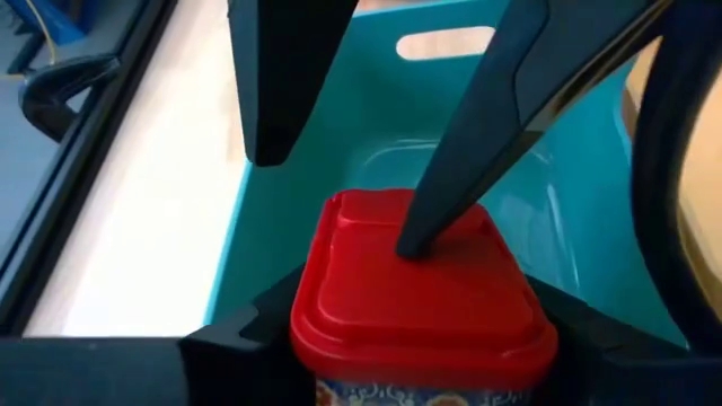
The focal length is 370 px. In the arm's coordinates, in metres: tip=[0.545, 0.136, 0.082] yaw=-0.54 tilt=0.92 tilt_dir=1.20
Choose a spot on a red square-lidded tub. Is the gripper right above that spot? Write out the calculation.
Red square-lidded tub: at (421, 297)
Going straight down, the gripper lands at: (398, 270)
Error right in the picture ≈ 0.009 m
Error up in the picture ≈ -0.020 m
Picture right, in the arm's axes = (cos(yaw), sin(yaw)) = (cos(-0.54), sin(-0.54)) = (0.858, -0.514)
Picture up, in the arm's axes = (-sin(yaw), cos(yaw)) = (0.514, 0.858)
Move = error right · picture right + error up · picture up = 0.009 · (0.858, -0.514) + (-0.020) · (0.514, 0.858) = (-0.003, -0.022) m
Target = tip + move = (0.545, 0.136) + (-0.003, -0.022) = (0.542, 0.114) m
Length of the move = √((-0.003)² + (-0.022)²) = 0.022 m
Lined up (within 0.02 m)? 0.022 ≥ 0.02, so no
